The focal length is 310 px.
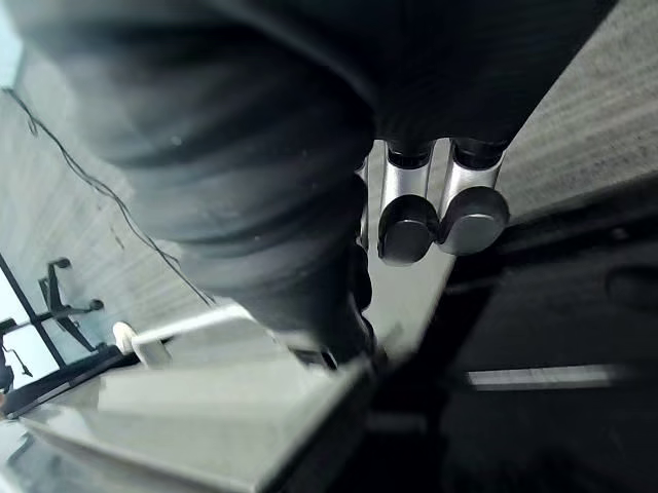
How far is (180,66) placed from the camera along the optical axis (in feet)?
0.132

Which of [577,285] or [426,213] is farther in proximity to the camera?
[577,285]

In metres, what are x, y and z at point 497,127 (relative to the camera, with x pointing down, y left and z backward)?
(-0.035, -0.046, -0.082)

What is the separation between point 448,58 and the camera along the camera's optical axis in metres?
0.061

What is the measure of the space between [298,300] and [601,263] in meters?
0.217

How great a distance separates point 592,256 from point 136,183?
0.826ft

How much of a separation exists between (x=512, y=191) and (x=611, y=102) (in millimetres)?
179

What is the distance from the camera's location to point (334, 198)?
0.205 feet

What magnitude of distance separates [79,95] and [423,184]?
0.110 meters

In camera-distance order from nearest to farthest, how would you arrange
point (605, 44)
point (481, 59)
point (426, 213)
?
point (481, 59), point (426, 213), point (605, 44)

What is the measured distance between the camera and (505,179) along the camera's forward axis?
1.840 ft

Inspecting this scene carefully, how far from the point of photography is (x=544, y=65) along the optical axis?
6.3cm

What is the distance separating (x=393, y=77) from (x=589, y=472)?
0.313m

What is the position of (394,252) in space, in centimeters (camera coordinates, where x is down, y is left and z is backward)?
(-0.3, -2.9, -12.3)

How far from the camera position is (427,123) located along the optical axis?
0.084m

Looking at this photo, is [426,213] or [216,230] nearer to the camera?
[216,230]

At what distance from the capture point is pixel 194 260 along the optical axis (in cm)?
6.5

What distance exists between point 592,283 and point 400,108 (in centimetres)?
19.7

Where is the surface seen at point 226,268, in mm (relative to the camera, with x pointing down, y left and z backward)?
(2, 19, -64)

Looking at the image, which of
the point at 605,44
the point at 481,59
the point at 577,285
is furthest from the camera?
the point at 605,44

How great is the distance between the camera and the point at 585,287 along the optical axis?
7.64 inches

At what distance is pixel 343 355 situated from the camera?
10.0 cm
